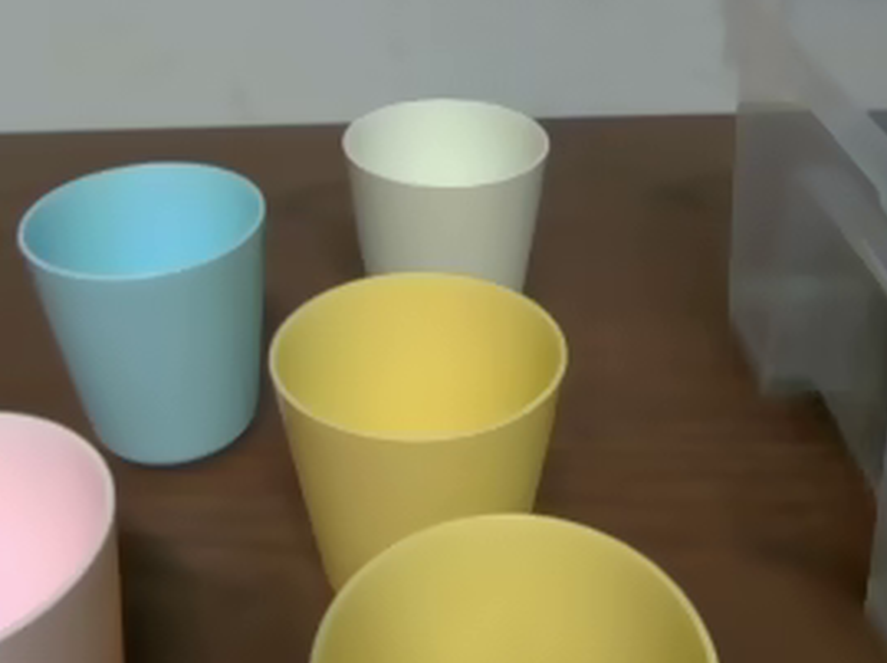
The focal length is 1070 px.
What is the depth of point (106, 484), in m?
0.237
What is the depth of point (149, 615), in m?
0.307
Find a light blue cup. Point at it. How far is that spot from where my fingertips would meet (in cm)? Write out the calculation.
Where the fingertips would meet: at (465, 651), depth ≈ 9.5 cm
Light blue cup: at (146, 300), depth ≈ 31.2 cm
Ahead = object depth - fingertip depth = 31.2 - 9.5 = 21.7 cm
Right of the fingertips ≈ -9.6 cm
Down from the fingertips ≈ -2.6 cm
Total distance = √(ahead² + right² + down²) = √(21.7² + (-9.6)² + (-2.6)²) = 23.9 cm
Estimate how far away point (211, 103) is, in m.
0.589
